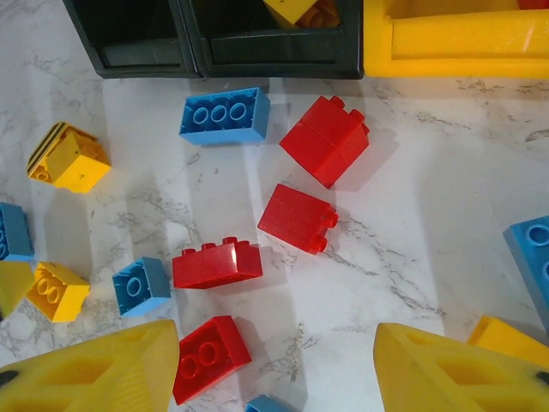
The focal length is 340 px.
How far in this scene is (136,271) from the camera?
0.805 feet

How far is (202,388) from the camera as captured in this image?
0.193m

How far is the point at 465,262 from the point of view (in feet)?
0.574

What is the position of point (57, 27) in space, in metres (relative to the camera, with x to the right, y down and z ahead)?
(-0.270, -0.224, 0.415)

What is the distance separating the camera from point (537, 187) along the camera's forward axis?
0.556 ft

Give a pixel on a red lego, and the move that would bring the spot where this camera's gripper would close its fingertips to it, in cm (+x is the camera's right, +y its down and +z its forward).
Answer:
(208, 355), offset (-4.1, 5.3, 11.0)

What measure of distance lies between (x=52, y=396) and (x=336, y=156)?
0.542 ft

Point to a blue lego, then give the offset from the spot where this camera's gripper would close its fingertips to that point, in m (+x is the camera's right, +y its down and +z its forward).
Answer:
(225, 116), offset (-0.035, -0.101, 0.144)

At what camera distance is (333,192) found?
21.4cm

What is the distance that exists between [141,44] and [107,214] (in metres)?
0.145

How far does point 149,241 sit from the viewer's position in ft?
0.884

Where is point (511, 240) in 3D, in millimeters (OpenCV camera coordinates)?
(120, 16, 169)

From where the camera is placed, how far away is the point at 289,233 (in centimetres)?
20.4

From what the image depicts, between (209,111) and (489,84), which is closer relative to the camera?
(489,84)

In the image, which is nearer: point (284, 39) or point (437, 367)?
point (437, 367)

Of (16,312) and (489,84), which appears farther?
(16,312)

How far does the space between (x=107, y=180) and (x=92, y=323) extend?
124 millimetres

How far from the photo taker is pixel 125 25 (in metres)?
0.302
